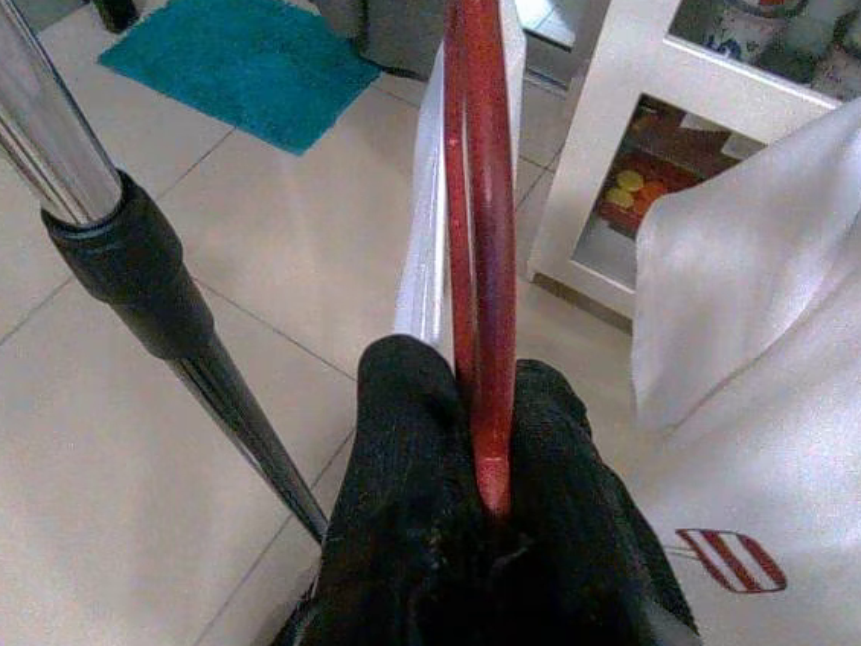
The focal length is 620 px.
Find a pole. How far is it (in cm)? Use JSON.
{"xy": [108, 230], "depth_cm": 16.1}
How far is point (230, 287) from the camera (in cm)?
99.4
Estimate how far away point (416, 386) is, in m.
0.075
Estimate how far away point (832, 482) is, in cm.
19.5
